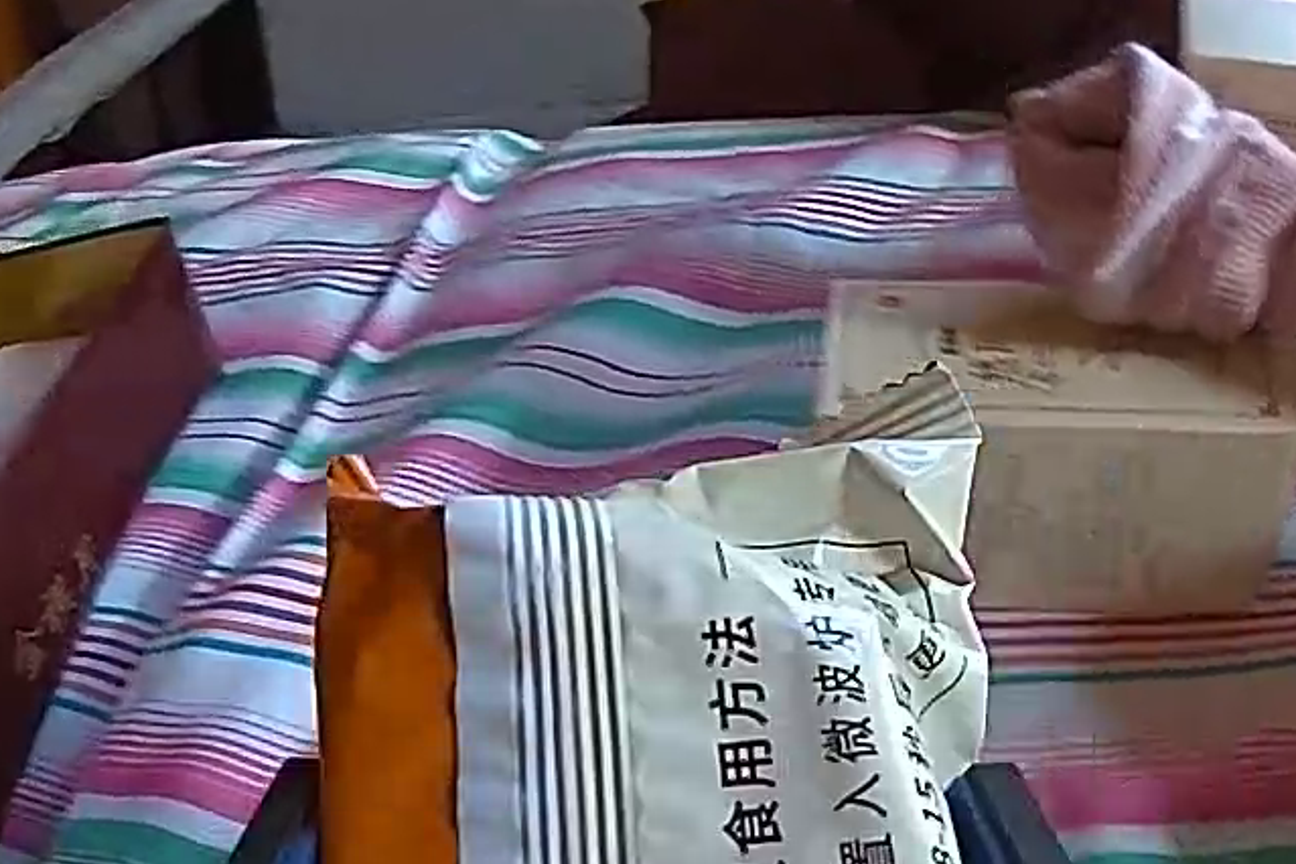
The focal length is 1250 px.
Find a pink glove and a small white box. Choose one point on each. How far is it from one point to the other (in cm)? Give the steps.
Pink glove: at (1163, 203), depth ≈ 21.6 cm
Small white box: at (1140, 467), depth ≈ 22.5 cm
Offset in the image plane ≈ 4.9 cm
Depth offset = 22.5 − 21.6 = 0.9 cm
Distance = √(offset in the image plane² + depth offset²) = √(4.9² + 0.9²) = 5.0 cm
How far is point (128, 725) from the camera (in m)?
0.24
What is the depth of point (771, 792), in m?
0.10
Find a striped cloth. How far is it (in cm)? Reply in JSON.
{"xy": [475, 313], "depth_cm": 37.3}
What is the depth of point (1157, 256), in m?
0.22
